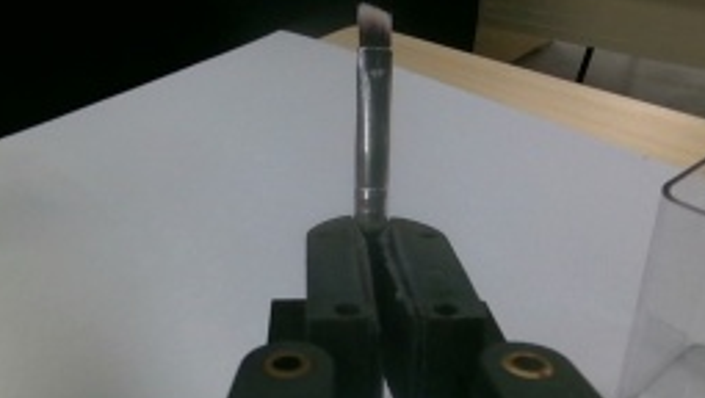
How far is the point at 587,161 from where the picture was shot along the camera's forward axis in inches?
14.34

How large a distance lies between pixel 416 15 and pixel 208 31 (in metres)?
0.485

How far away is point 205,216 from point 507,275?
0.180 m

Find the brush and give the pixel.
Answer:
(369,109)

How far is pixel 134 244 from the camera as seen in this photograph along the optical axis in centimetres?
34.6

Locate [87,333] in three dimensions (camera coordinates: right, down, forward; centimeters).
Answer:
(-13.3, 6.7, 28.8)

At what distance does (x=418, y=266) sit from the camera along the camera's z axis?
9.0cm

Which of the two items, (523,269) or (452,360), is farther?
(523,269)

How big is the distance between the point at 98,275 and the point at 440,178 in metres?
0.207

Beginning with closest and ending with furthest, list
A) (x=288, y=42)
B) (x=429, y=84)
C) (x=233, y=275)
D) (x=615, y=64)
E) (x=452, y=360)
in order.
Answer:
1. (x=452, y=360)
2. (x=233, y=275)
3. (x=429, y=84)
4. (x=288, y=42)
5. (x=615, y=64)

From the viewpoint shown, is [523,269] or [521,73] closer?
[523,269]

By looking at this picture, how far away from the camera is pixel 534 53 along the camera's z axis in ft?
6.816

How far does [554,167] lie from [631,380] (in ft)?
0.575

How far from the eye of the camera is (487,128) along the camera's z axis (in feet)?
1.347

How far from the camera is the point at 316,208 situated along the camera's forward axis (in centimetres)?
35.6

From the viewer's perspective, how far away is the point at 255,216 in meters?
0.356

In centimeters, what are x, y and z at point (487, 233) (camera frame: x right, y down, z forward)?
(7.1, 1.8, 32.0)

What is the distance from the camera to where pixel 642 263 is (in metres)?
0.288
